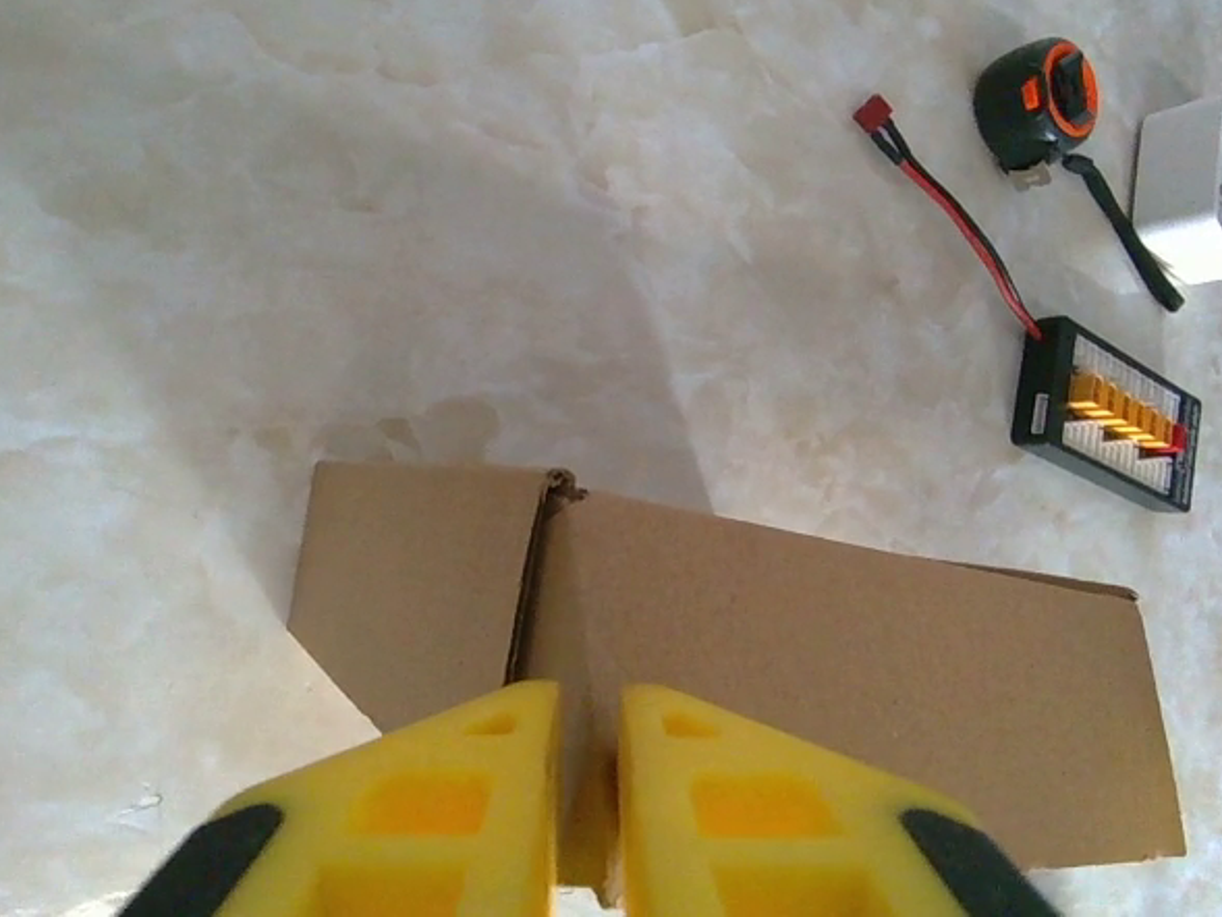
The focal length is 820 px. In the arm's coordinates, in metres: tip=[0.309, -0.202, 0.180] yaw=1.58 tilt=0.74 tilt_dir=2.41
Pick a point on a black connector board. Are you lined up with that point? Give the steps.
Black connector board: pixel (1098, 413)
Where the gripper would land, going straight down: (442, 652)
Error right in the image ≈ 0.383 m
Error up in the image ≈ 0.062 m
Image right, in the arm's axes = (cos(yaw), sin(yaw)) = (cos(1.58), sin(1.58)) = (-0.009, 1.000)
Image up, in the arm's axes = (-sin(yaw), cos(yaw)) = (-1.000, -0.009)
Move = error right × image right + error up × image up = 0.383 × (-0.009, 1.000) + 0.062 × (-1.000, -0.009) = (-0.065, 0.382) m
New position = tip + move = (0.309, -0.202) + (-0.065, 0.382) = (0.244, 0.180) m
Distance to move = √((-0.065)² + 0.382²) = 0.387 m
Lined up (within 0.02 m)? 0.387 ≥ 0.02, so no
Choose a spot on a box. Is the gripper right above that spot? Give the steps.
Box: pixel (996, 687)
Where the gripper would land, going straight down: (442, 652)
Error right in the image ≈ 0.092 m
Error up in the image ≈ -0.009 m
Image right, in the arm's axes = (cos(yaw), sin(yaw)) = (cos(1.58), sin(1.58)) = (-0.009, 1.000)
Image up, in the arm's axes = (-sin(yaw), cos(yaw)) = (-1.000, -0.009)
Move = error right × image right + error up × image up = 0.092 × (-0.009, 1.000) + (-0.009) × (-1.000, -0.009) = (0.008, 0.092) m
New position = tip + move = (0.309, -0.202) + (0.008, 0.092) = (0.317, -0.110) m
Distance to move = √(0.008² + 0.092²) = 0.092 m
Lined up (within 0.02 m)? 0.092 ≥ 0.02, so no
